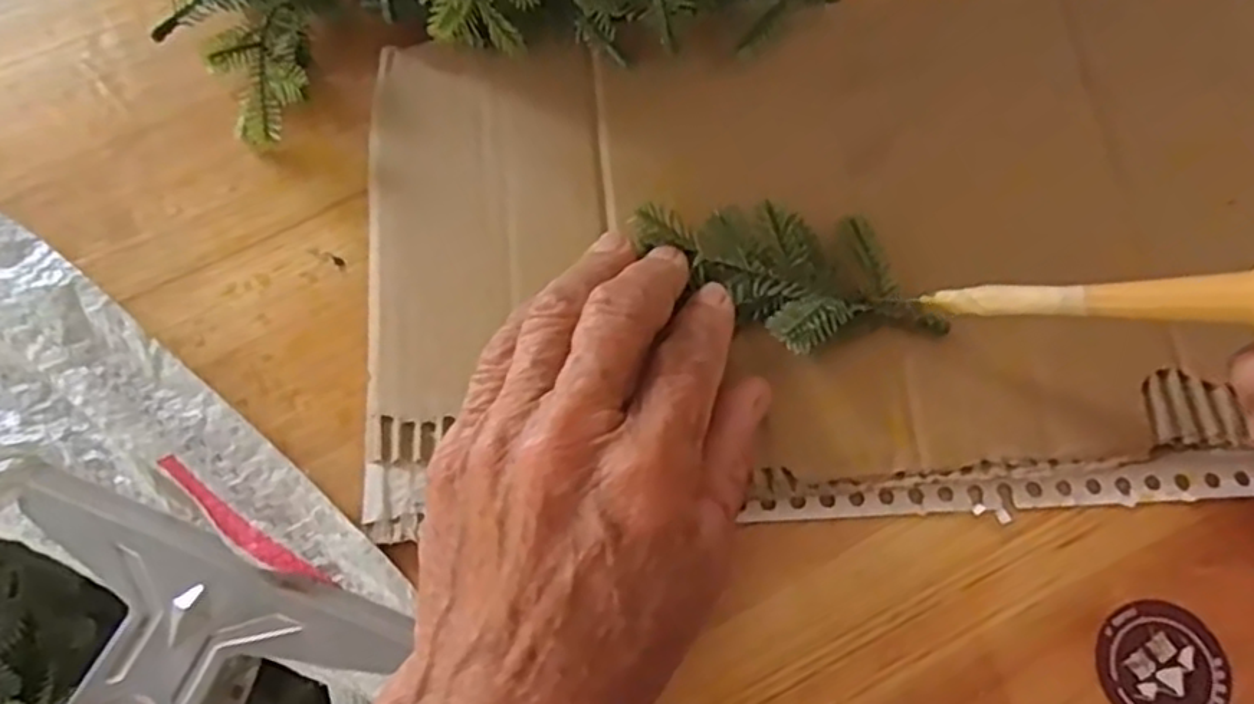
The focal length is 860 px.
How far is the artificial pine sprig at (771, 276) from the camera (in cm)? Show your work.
Edge pixels: (631, 220), (949, 328)
Actual span ≈ 10.0 cm
Span in pixels = √((949 - 631)² + (328 - 220)²) = 336 px
Depth = focal length · actual span / span in pixels = 860 · 10.0 / 336 = 25.6 cm
